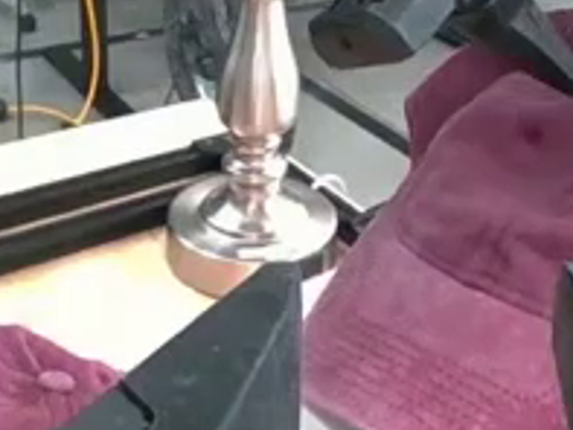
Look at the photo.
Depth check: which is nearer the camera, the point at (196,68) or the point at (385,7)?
The point at (385,7).
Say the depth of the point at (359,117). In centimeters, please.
I'd say 275.3 cm.
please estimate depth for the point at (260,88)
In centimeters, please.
64.0 cm.
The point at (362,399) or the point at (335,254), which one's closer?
Closer: the point at (362,399)
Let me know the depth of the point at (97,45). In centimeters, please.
279.6 cm, roughly.
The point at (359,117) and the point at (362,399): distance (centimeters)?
Straight line: 243.2 cm.
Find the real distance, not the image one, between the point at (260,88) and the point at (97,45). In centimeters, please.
About 226.1 cm, straight-line.
